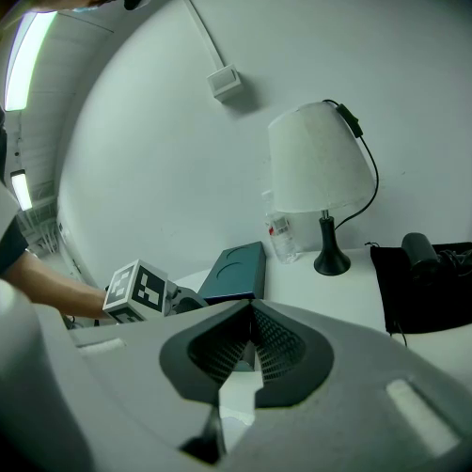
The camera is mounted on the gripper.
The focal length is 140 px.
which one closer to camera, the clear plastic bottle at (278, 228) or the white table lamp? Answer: white table lamp
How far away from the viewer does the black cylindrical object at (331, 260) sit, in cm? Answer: 32.9
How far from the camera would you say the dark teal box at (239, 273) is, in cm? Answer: 35.5
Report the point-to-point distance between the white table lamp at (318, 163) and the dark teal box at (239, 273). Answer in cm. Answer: 29.8
